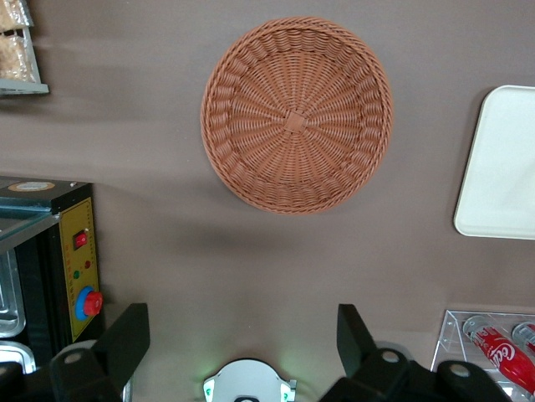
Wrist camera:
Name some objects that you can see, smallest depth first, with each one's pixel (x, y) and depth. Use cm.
black and yellow machine: [51, 300]; 49.8 cm
round wicker basket: [296, 115]; 53.5 cm
red soda bottle: [508, 358]; 56.9 cm
white rectangular tray: [496, 198]; 59.5 cm
clear plastic bin: [452, 344]; 68.8 cm

